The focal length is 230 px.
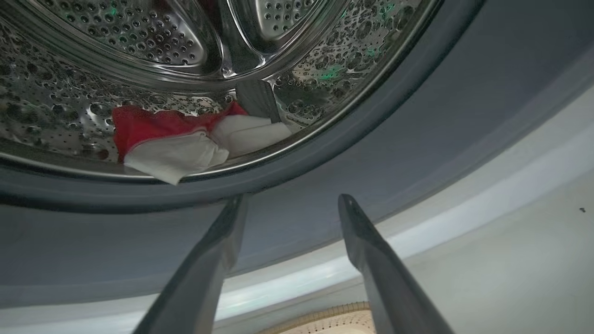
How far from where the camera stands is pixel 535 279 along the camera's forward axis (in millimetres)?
387

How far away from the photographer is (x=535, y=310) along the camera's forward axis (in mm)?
361

